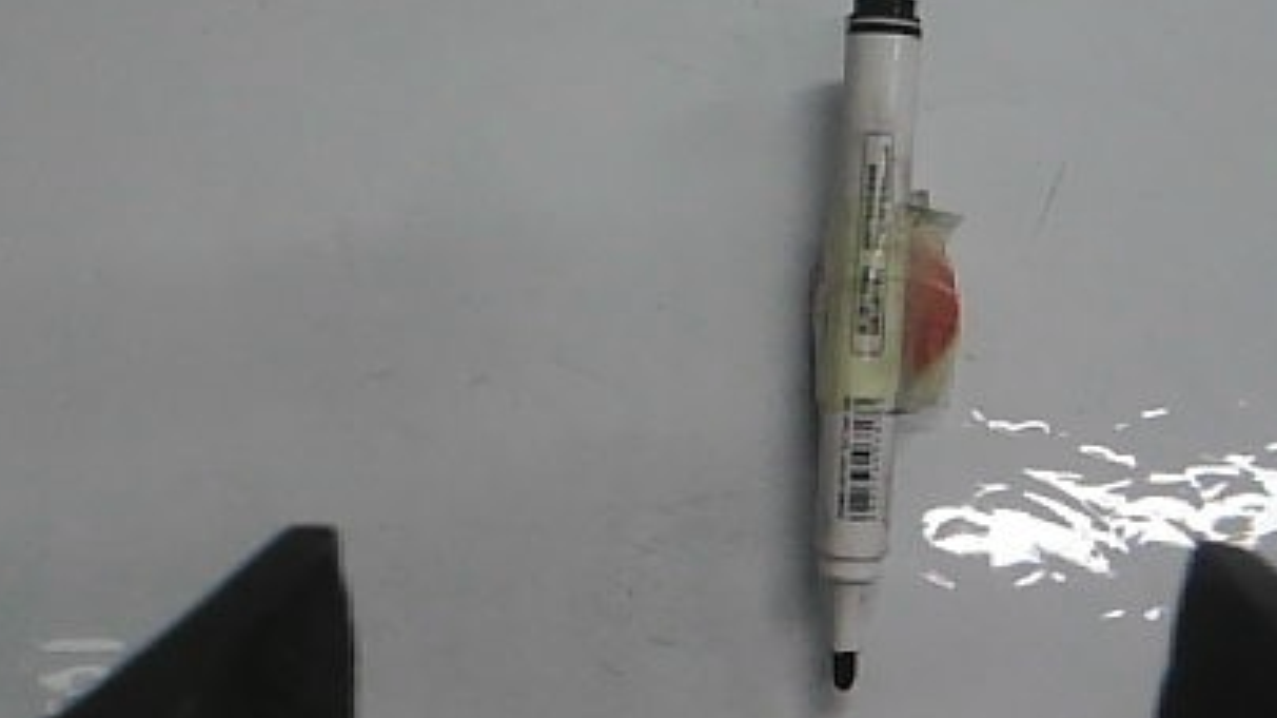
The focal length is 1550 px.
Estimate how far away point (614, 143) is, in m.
0.34
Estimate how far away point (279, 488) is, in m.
0.33
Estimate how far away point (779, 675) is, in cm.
32.1
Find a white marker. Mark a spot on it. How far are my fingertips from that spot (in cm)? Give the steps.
Where the fingertips would meet: at (755, 642), depth ≈ 11.6 cm
White marker: at (861, 302), depth ≈ 30.8 cm
Forward = object depth − fingertip depth = 30.8 − 11.6 = 19.2 cm
Right of the fingertips ≈ 2.0 cm
Down from the fingertips ≈ -1.3 cm
Straight-line distance = √(forward² + right² + down²) = √(19.2² + 2.0² + (-1.3)²) = 19.3 cm
